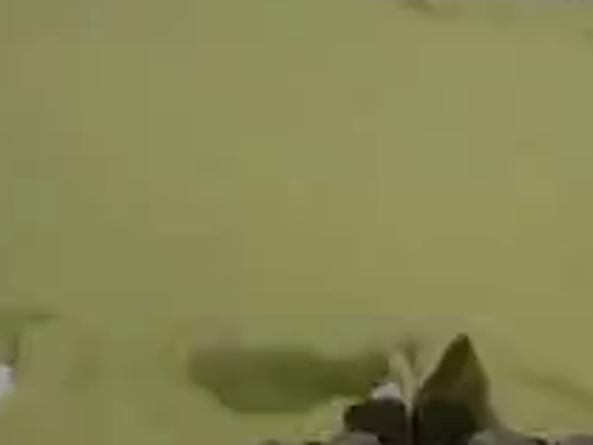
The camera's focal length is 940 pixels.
Query: what depth is pixel [571, 355] at
In m, please.
Result: 0.290m.
Query: What is the distance between the camera and pixel [225, 86], in m?
Result: 0.497m.
Query: How far away from the viewer does pixel [222, 301] sit, in m?
Result: 0.324m.
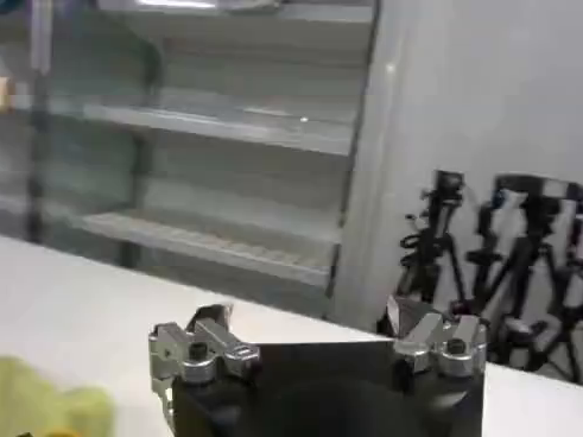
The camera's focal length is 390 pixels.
Query: what depth is pixel [64, 119] at
In m, please.
Result: 1.256m.
Query: What is the distance between the camera and pixel [10, 124], in m?
Result: 1.816m.
Query: How far away from the viewer does pixel [466, 226] sit, in m?
Result: 1.444m.
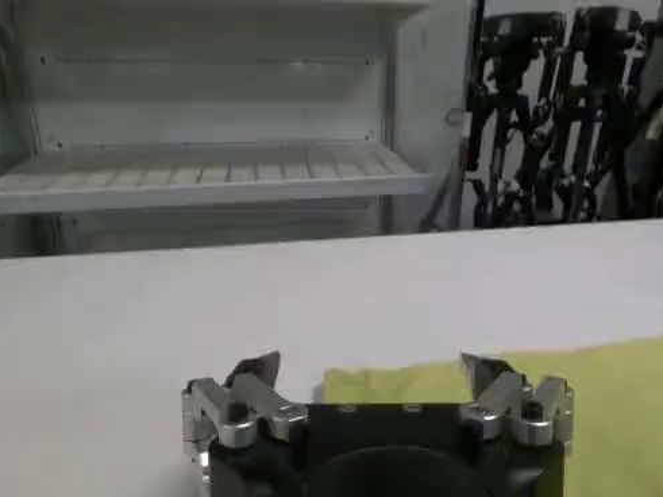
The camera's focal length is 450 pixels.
Query: what depth is pixel [604, 169] at
In m, please.
Result: 1.308m.
Query: What is the distance between the camera and pixel [480, 162], in m?
Result: 1.140m.
Query: How far away from the viewer does pixel [110, 422] sit, in m?
Result: 0.246m.
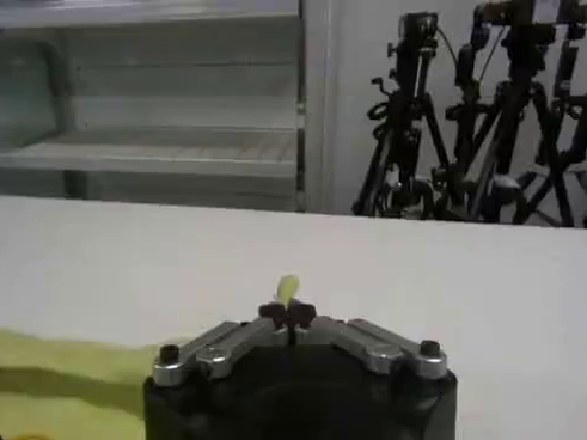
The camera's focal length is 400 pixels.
Query: what depth is pixel [534, 230] at
In m, please.
Result: 0.483m.
Query: What is the distance between the camera and pixel [573, 26], in m?
Result: 0.985m.
Query: How far away from the viewer does pixel [386, 154] sit, in m?
Result: 1.015m.
